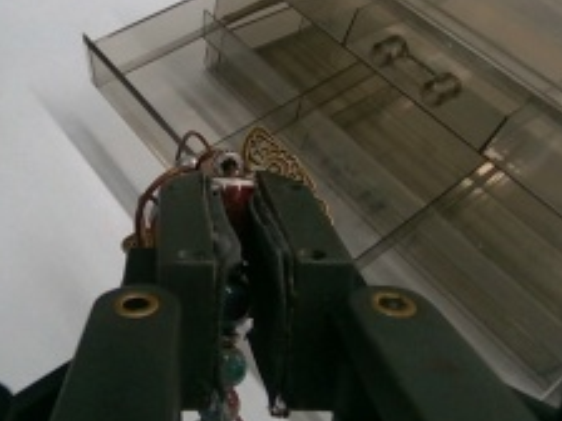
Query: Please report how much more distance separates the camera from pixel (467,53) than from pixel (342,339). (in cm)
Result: 12.6 centimeters.
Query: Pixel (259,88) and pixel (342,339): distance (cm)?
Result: 22.9 centimeters.
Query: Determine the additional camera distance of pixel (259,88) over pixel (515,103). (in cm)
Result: 9.0 centimeters.
